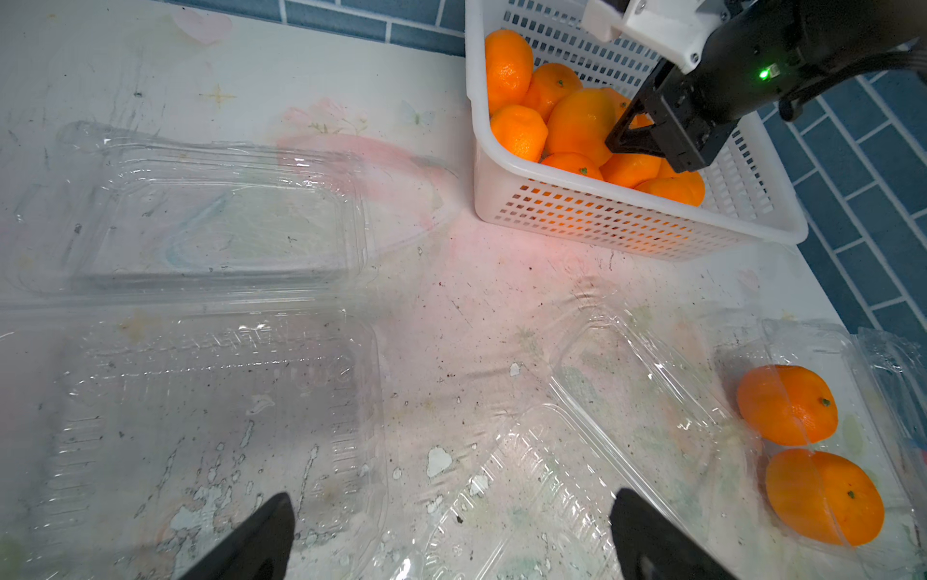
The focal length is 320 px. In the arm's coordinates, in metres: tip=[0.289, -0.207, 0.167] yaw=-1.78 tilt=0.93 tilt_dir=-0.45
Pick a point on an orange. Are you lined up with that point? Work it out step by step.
Orange: at (822, 494)
Spot straight below the gripper: (385, 478)
Error right in the picture ≈ 0.365 m
Error up in the picture ≈ -0.015 m
Picture right, in the arm's axes = (cos(yaw), sin(yaw)) = (cos(-1.78), sin(-1.78)) = (-0.208, -0.978)
Picture up, in the arm's axes = (-sin(yaw), cos(yaw)) = (0.978, -0.208)
Move = error right × picture right + error up × picture up = 0.365 × (-0.208, -0.978) + (-0.015) × (0.978, -0.208) = (-0.091, -0.354) m
New position = tip + move = (0.289, -0.207) + (-0.091, -0.354) = (0.198, -0.561) m
Length of the move = √((-0.091)² + (-0.354)²) = 0.366 m
Lined up (within 0.02 m)? 0.366 ≥ 0.02, so no
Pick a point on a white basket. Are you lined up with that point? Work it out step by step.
White basket: at (529, 196)
Spot straight below the gripper: (385, 478)
Error right in the picture ≈ 0.101 m
Error up in the picture ≈ 0.211 m
Picture right, in the arm's axes = (cos(yaw), sin(yaw)) = (cos(-1.78), sin(-1.78)) = (-0.208, -0.978)
Picture up, in the arm's axes = (-sin(yaw), cos(yaw)) = (0.978, -0.208)
Move = error right × picture right + error up × picture up = 0.101 × (-0.208, -0.978) + 0.211 × (0.978, -0.208) = (0.185, -0.143) m
New position = tip + move = (0.289, -0.207) + (0.185, -0.143) = (0.474, -0.350) m
Length of the move = √(0.185² + (-0.143)²) = 0.234 m
Lined up (within 0.02 m)? 0.234 ≥ 0.02, so no
